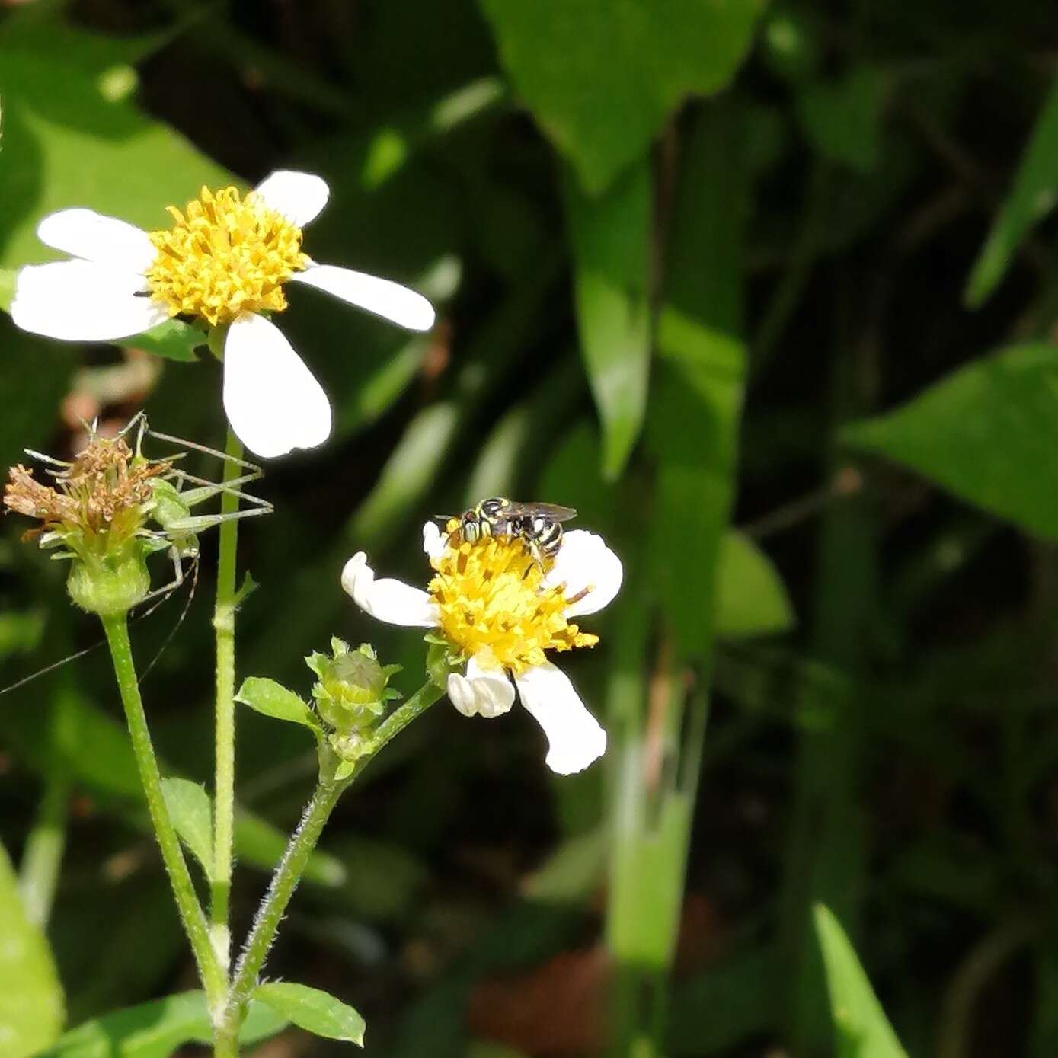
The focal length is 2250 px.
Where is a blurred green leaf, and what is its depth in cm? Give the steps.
Pixel: (616, 304)
Endpoints: (612, 186), (616, 475)
Span in the image = √((616 - 612)² + (475 - 186)²) = 289 px
Physical span ≈ 2.9 cm
Distance = focal length · physical span / span in the image = 2250 · 2.9 / 289 = 22.6 cm
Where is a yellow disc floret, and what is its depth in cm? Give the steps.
Pixel: (502, 603)
Endpoints: (436, 559), (569, 650)
Span in the image = √((569 - 436)² + (650 - 559)²) = 161 px
Physical span ≈ 1.2 cm
Distance = focal length · physical span / span in the image = 2250 · 1.2 / 161 = 16.8 cm
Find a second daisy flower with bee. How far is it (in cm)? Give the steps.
Pixel: (505, 623)
Endpoints: (361, 551), (604, 731)
Span in the image = √((604 - 361)² + (731 - 551)²) = 302 px
Physical span ≈ 2.2 cm
Distance = focal length · physical span / span in the image = 2250 · 2.2 / 302 = 16.4 cm
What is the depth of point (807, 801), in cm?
27.0
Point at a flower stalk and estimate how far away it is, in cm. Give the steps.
Pixel: (226, 711)
Endpoints: (222, 960), (231, 432)
Span in the image = √((231 - 222)² + (960 - 432)²) = 528 px
Physical span ≈ 3.7 cm
Distance = focal length · physical span / span in the image = 2250 · 3.7 / 528 = 15.8 cm
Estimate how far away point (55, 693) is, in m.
0.228
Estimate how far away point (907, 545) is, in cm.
29.2
